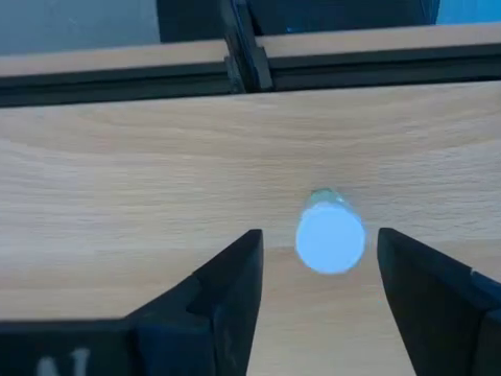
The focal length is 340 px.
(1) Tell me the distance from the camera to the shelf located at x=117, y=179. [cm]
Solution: 19.1
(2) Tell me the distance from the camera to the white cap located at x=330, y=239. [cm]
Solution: 12.7
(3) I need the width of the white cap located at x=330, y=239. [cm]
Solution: 2.5
